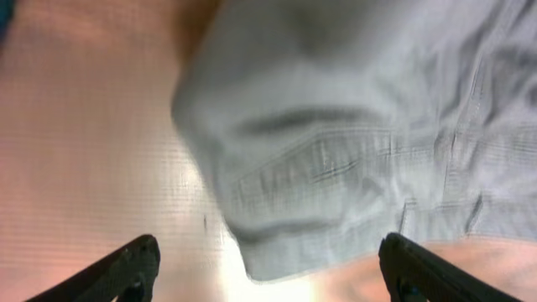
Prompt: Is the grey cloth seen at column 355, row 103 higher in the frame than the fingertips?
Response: yes

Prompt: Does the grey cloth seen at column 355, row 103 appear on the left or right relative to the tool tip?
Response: right

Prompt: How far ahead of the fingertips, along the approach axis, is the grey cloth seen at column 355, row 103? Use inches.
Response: 5.3

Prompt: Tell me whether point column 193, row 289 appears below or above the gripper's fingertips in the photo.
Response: below

